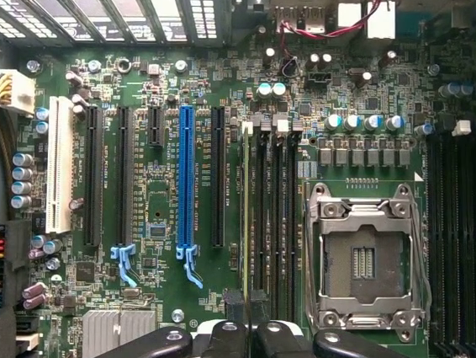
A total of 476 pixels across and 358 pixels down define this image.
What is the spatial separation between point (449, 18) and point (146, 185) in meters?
0.222

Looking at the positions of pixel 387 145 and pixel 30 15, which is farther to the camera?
pixel 387 145

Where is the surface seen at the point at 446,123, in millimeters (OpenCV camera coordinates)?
(132, -35, 211)

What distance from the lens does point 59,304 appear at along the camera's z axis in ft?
0.709

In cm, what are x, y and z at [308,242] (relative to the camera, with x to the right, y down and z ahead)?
(4.7, 4.1, 21.9)

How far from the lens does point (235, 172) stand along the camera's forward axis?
223mm

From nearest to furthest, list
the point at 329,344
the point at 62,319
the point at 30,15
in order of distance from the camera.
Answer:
the point at 329,344, the point at 30,15, the point at 62,319

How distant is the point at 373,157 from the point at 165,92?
0.145 metres

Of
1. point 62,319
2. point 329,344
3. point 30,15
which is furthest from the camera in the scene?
point 62,319

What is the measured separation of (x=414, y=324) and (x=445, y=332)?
24 mm

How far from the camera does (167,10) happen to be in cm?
18.1

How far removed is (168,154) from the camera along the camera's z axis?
0.222m

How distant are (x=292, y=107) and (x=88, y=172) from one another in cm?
14.1

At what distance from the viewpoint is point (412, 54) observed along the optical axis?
22.8 cm

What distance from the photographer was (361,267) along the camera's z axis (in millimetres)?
221

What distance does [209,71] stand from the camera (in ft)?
0.735

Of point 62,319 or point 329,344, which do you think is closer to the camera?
point 329,344

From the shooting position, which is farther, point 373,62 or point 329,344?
point 373,62

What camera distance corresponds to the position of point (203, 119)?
22.3 centimetres

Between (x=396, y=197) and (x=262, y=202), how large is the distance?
0.091 meters

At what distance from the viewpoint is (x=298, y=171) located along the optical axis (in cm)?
22.3

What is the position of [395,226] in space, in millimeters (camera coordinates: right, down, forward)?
(102, 31, 217)

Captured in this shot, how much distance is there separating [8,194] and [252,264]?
16.9 centimetres
